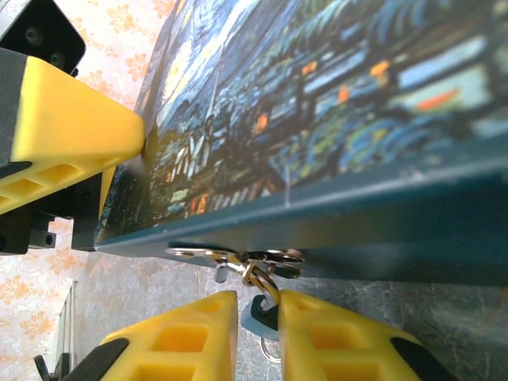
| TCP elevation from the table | 3.6cm. |
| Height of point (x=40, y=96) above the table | 10.4cm. |
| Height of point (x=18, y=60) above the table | 11.3cm. |
